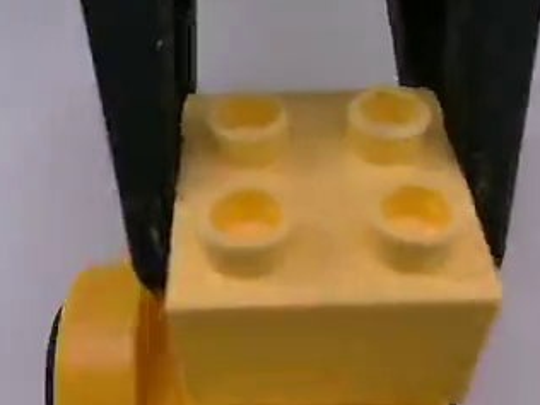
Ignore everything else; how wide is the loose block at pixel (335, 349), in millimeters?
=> roughly 32 millimeters
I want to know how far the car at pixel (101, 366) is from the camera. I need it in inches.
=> It's roughly 3.6 inches from the lens.
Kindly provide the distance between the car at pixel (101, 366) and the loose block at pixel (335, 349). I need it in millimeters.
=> roughly 36 millimeters
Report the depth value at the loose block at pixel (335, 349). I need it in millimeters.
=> Estimated at 70 millimeters.
